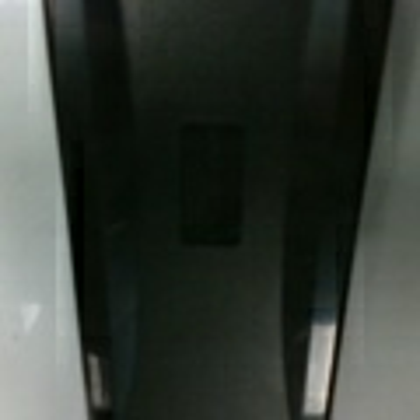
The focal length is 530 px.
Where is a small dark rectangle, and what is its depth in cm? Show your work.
Location: (211, 155)
Endpoints: (211, 124), (211, 243)
Size in the image = 243 - 124 = 119 px
Real size ≈ 2.0 cm
Depth = focal length * real size / size in the image = 530 * 2.0 / 119 = 8.9 cm
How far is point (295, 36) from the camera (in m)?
0.07
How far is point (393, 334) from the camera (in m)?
0.15
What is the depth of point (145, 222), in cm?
8.6
